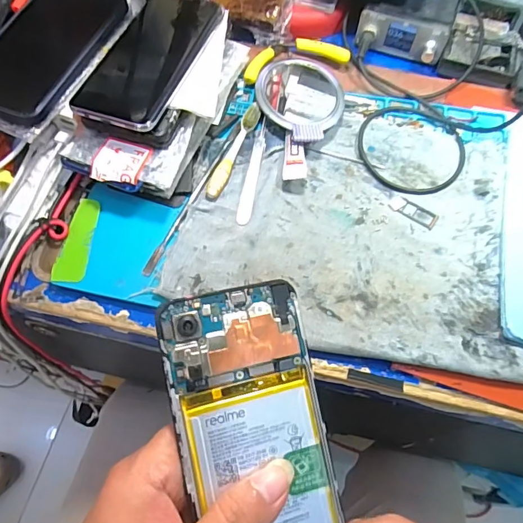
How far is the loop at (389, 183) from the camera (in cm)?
39.6
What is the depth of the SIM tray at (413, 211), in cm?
37.4
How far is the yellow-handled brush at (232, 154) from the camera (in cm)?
38.7
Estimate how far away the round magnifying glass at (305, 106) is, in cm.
40.7
